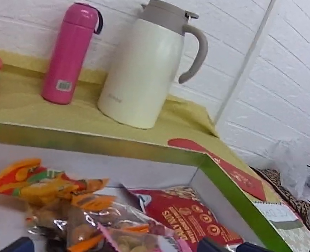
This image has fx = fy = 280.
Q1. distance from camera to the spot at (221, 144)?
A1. Around 70.3 centimeters.

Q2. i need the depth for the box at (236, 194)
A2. Its depth is about 31.9 centimeters.

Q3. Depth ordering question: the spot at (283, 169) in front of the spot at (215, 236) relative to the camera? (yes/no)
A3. no

